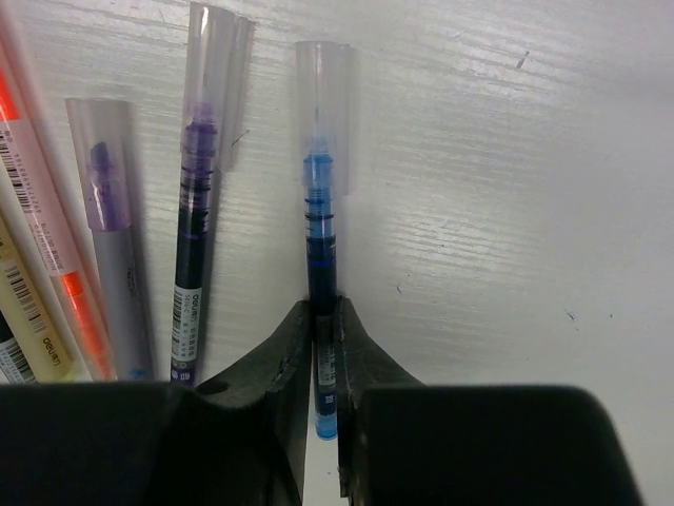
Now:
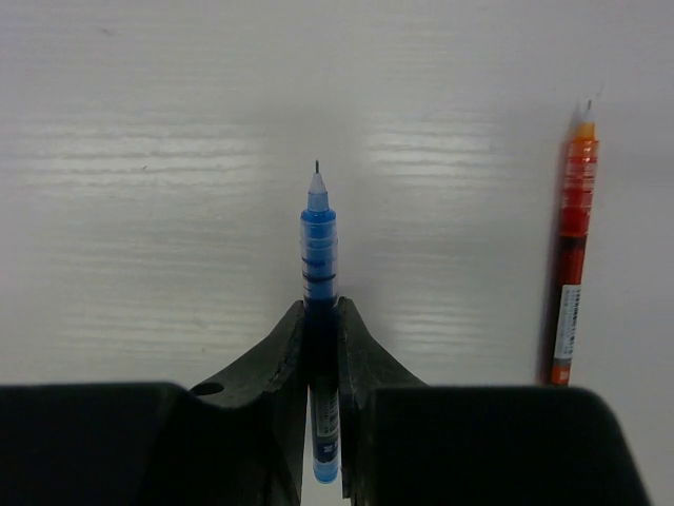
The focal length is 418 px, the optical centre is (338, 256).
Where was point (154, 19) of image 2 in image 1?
out of view
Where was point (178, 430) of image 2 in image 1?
on the gripper
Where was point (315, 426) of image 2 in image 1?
moved
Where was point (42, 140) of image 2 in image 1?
out of view
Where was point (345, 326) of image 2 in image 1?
on the gripper
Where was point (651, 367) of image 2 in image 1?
out of view
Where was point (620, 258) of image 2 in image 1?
out of view
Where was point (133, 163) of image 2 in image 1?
out of view
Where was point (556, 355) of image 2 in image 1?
out of view
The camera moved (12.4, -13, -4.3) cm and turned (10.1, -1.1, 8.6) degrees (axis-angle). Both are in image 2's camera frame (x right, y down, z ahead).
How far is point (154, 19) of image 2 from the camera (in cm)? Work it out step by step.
Match in image 1: out of view, so can't triangulate
Estimated depth ≈ 13.6 cm
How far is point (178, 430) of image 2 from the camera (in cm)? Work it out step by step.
Match in image 1: it moves with the camera, so can't triangulate
Estimated depth ≈ 3.8 cm
